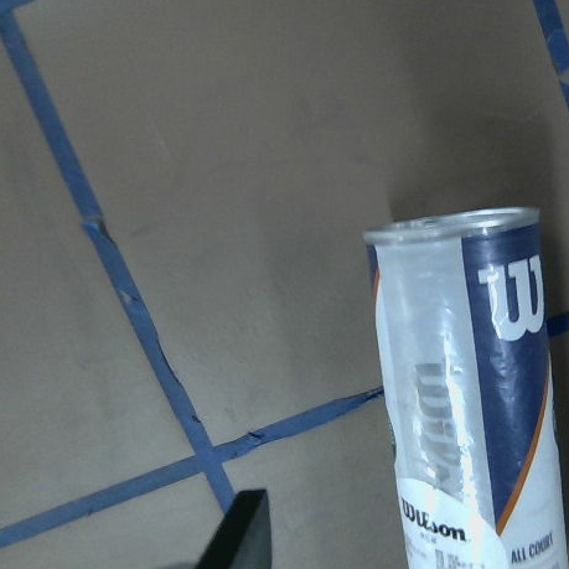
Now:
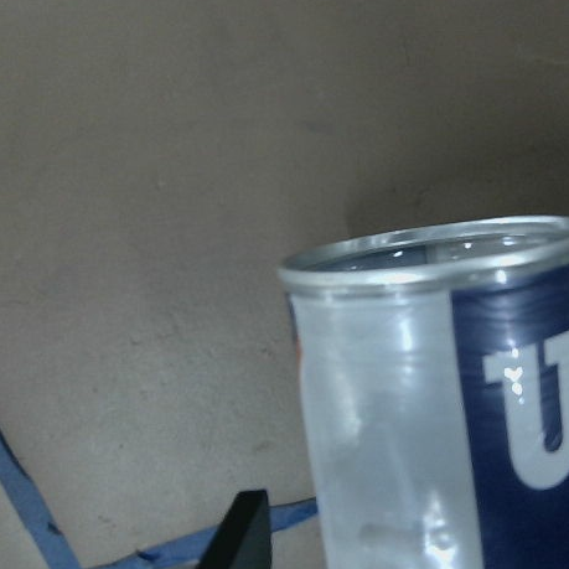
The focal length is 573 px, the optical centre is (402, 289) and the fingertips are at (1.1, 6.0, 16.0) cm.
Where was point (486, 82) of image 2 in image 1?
[464, 130]
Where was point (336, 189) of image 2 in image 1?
[376, 197]
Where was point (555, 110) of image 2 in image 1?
[507, 145]
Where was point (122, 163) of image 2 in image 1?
[245, 185]
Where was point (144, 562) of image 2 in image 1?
[254, 439]
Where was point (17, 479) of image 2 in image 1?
[173, 385]
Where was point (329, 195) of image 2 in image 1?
[372, 200]
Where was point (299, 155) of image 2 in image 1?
[352, 177]
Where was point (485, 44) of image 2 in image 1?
[461, 107]
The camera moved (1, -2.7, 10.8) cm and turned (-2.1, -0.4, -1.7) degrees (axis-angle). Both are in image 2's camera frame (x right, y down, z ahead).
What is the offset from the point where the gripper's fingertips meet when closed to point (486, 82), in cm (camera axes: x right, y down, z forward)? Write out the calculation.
Match in image 1: (464, 130)
Lens distortion: small, but the shift is too small to rely on once the turn is undone
Depth by eye ≈ 16.8 cm
Right of the camera = (x - centre x) × depth / focal length = (486 - 402) × 16.8 / 573 = 2.5 cm
Down from the camera = (y - centre y) × depth / focal length = (82 - 289) × 16.8 / 573 = -6.1 cm
Offset = (right, down, depth) - fingertips = (2.5, -6.1, 16.8) - (1.1, 6.0, 16.0) = (1.4, -12.1, 0.8) cm
Between the fingers? no
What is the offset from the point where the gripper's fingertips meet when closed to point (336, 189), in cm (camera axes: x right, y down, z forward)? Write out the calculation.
Match in image 1: (376, 197)
Lens distortion: small
Without the rotation = (376, 197) rotated by (2.1, 0.4, 1.7) degrees = (383, 175)
Parallax in x = 383 - 336 = 47 px
Pixels from centre = 383 - 402 = -19 px
Depth = (focal length × move right - pixels from centre × move ahead) / parallax = (573 × 1 - (-19) × 10.8) / 47 = (573 - (-205.2)) / 47 = 778.2 / 47 = 16.6 cm
Right of the camera = (x - centre x) × depth / focal length = (336 - 402) × 16.6 / 573 = -1.9 cm
Down from the camera = (y - centre y) × depth / focal length = (189 - 289) × 16.6 / 573 = -2.9 cm
Offset = (right, down, depth) - fingertips = (-1.9, -2.9, 16.6) - (1.1, 6.0, 16.0) = (-3.0, -8.9, 0.6) cm
Between the fingers? no
